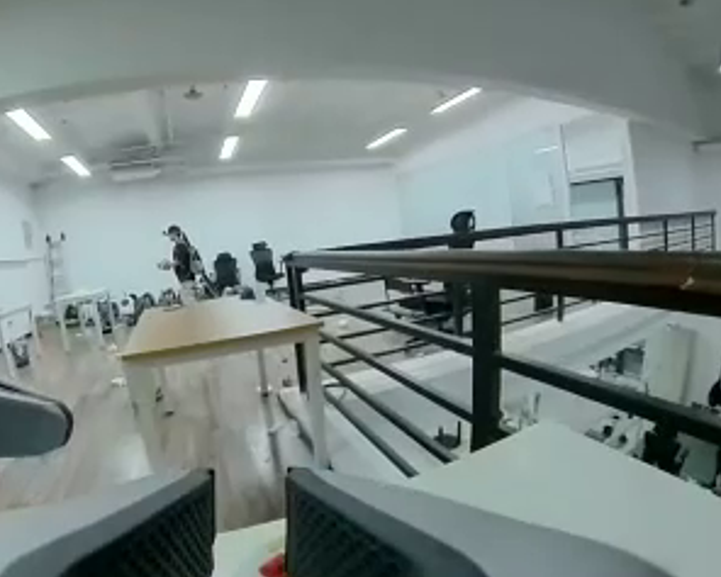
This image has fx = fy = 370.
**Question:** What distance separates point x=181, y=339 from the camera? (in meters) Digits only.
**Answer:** 1.33

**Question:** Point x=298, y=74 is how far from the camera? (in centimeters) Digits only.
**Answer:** 211

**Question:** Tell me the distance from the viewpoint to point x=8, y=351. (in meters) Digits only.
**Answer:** 2.87

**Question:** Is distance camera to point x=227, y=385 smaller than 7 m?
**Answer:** yes

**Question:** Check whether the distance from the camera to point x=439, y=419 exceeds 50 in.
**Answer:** yes

